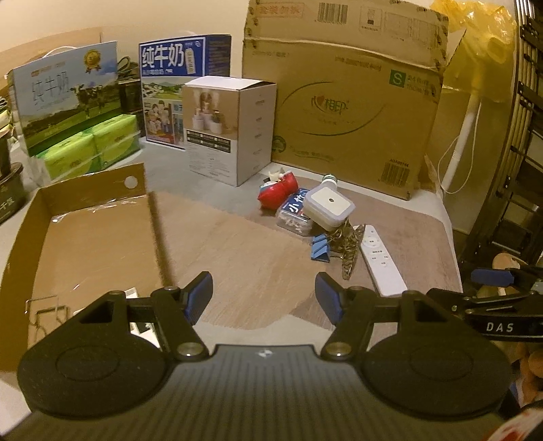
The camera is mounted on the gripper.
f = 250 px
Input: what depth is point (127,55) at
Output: 120.8 cm
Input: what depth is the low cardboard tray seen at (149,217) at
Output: 36.8 cm
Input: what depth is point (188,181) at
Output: 46.7 cm
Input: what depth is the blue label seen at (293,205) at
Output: 37.7 cm
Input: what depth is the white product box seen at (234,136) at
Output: 40.4 cm
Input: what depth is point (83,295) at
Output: 24.2 cm
